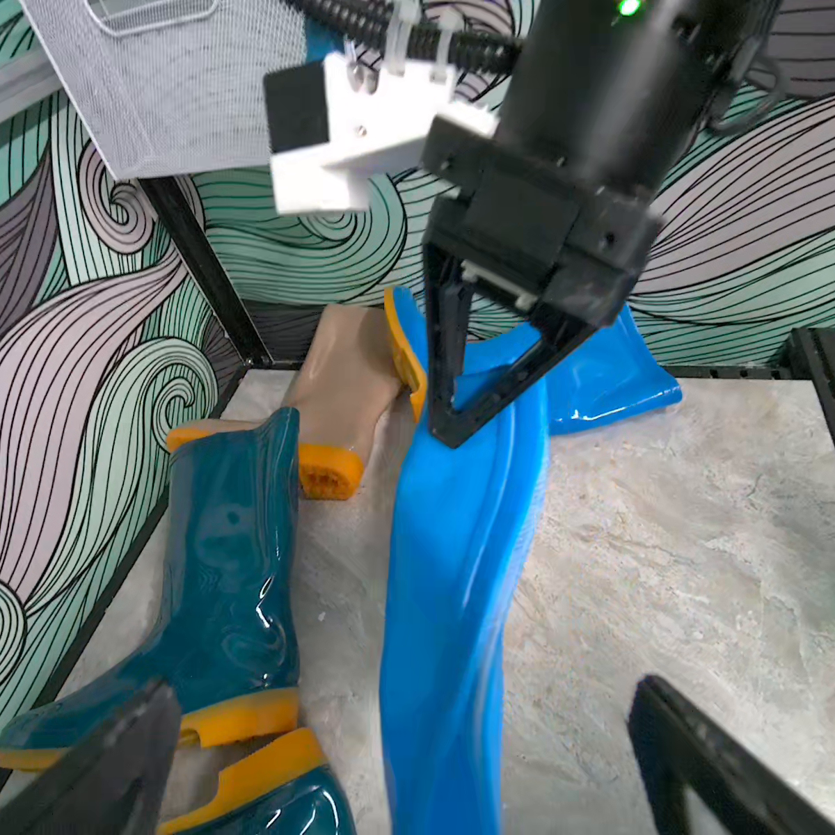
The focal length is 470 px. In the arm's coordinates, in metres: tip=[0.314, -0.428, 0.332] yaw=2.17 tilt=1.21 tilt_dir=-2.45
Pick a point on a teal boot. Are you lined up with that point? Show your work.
Teal boot: pixel (219, 648)
Going straight down, the gripper lands at: (517, 823)
Offset right in the picture ~ -0.219 m
Offset up in the picture ~ 0.106 m
Picture right, in the arm's axes = (cos(yaw), sin(yaw)) = (cos(2.17), sin(2.17)) = (-0.564, 0.826)
Picture up, in the arm's axes = (-sin(yaw), cos(yaw)) = (-0.826, -0.564)
Move = offset right * picture right + offset up * picture up = -0.219 * (-0.564, 0.826) + 0.106 * (-0.826, -0.564) = (0.036, -0.241) m
New position = tip + move = (0.314, -0.428) + (0.036, -0.241) = (0.350, -0.669) m
Length of the move = sqrt(0.036**2 + (-0.241)**2) = 0.244 m
Lined up (within 0.02 m)? 0.244 >= 0.02, so no
